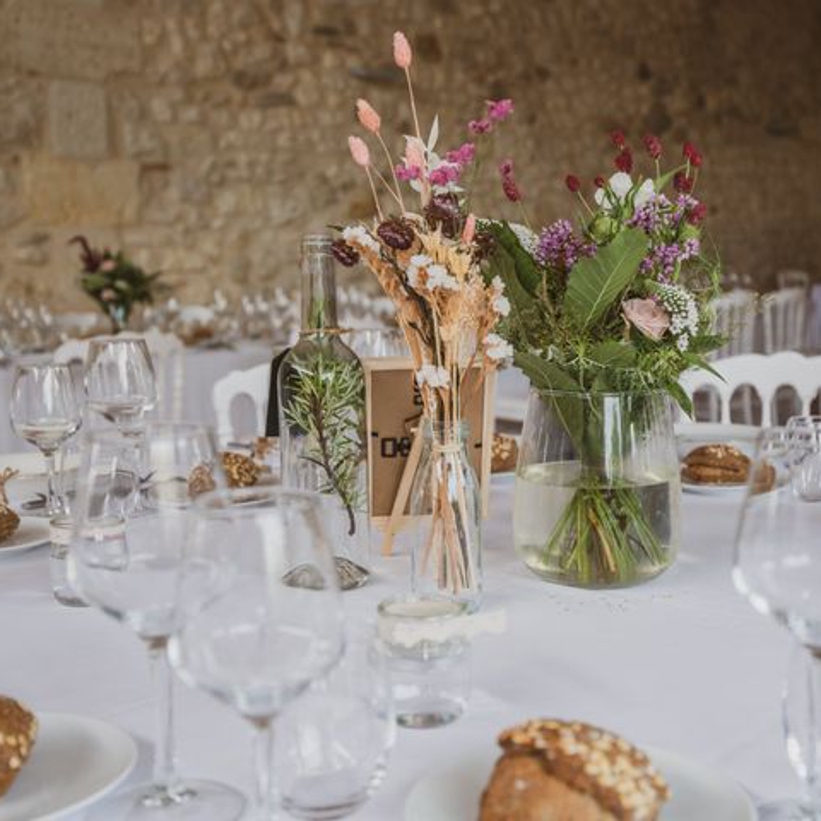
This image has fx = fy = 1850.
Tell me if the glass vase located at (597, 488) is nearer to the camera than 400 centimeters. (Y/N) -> Y.
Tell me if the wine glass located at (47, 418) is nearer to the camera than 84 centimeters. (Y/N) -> N.
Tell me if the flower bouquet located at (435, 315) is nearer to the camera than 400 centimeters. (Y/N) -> Y.
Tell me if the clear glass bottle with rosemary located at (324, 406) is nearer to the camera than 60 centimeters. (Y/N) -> N.
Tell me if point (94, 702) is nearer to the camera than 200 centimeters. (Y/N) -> Y.
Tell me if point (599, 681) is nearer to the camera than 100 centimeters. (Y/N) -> N.
